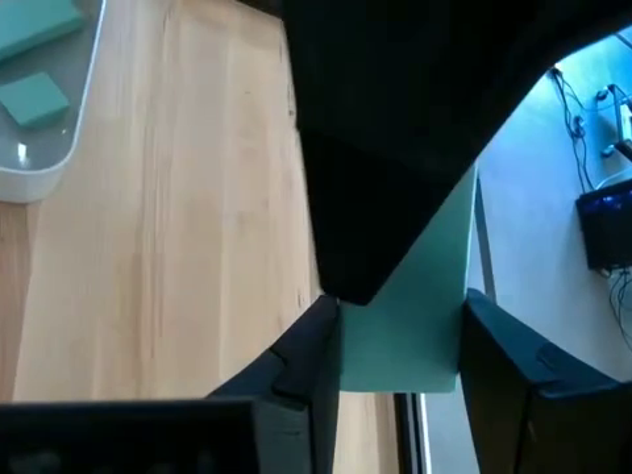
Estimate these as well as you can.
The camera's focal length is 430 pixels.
**Question:** Estimate depth: pixel (570, 140).
**Answer:** 2.68 m

**Question:** What is the direct line distance between pixel (570, 140) and pixel (138, 108)?
**Answer:** 2.99 m

**Question:** Any idea how far pixel (196, 198) is from pixel (565, 221)?
**Answer:** 2.55 m

